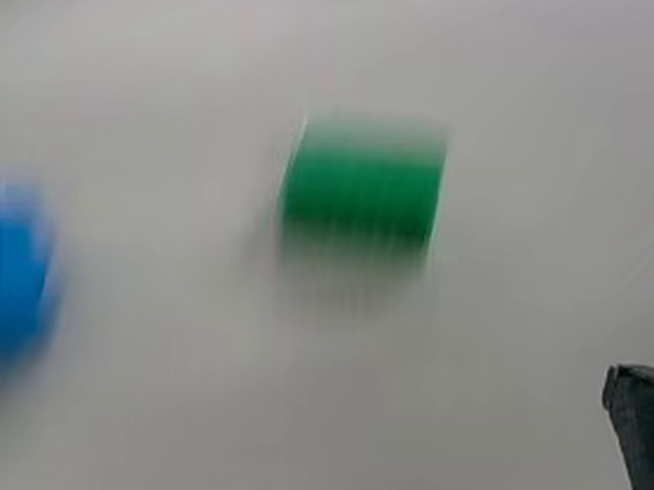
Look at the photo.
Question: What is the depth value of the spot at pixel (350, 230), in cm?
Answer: 19.9 cm

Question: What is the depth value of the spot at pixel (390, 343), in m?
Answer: 0.178 m

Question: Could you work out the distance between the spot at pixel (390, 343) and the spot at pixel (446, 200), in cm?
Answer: 4.2 cm

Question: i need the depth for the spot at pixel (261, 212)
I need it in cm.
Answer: 20.3 cm

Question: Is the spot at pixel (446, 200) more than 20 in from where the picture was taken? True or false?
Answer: False

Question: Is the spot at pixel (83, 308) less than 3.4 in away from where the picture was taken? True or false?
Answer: False

